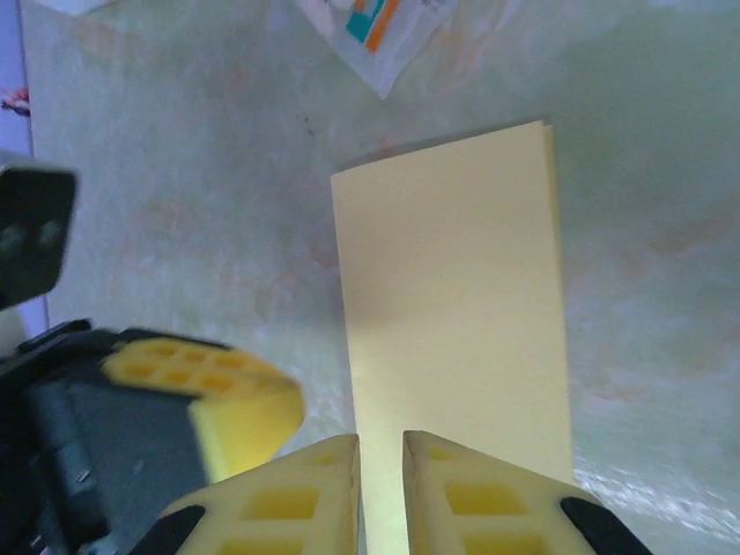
[request] Estimate how much forward motion is left before the fingertips draw even with the yellow paper sheet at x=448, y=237.
Options: 44.2 cm | 92.8 cm | 21.1 cm | 10.1 cm
[reply] 10.1 cm
[request] To line the hand up with the yellow paper sheet, how far left or right, and how far up or down?
Options: 2.8 cm to the right, then 1.2 cm up | 2.8 cm to the left, then 1.2 cm up
[reply] 2.8 cm to the right, then 1.2 cm up
